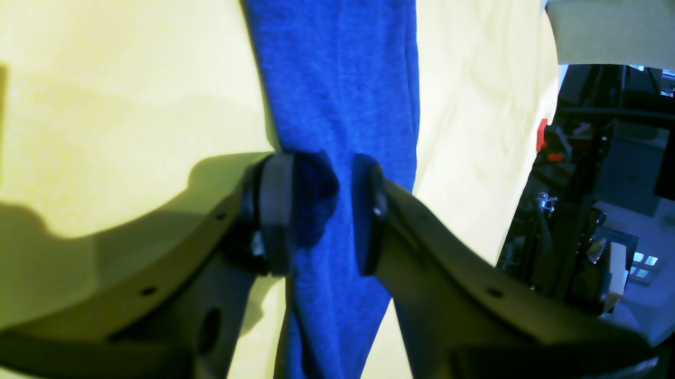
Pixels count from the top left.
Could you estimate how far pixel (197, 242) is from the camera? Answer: That's 3 inches.
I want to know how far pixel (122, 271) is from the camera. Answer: I'd say 4 inches.
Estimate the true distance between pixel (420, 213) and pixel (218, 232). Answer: Just about 2 inches.
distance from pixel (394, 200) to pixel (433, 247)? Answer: Somewhere around 1 inch.
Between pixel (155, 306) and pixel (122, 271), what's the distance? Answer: approx 2 inches
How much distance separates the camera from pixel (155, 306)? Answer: 2 inches, roughly.
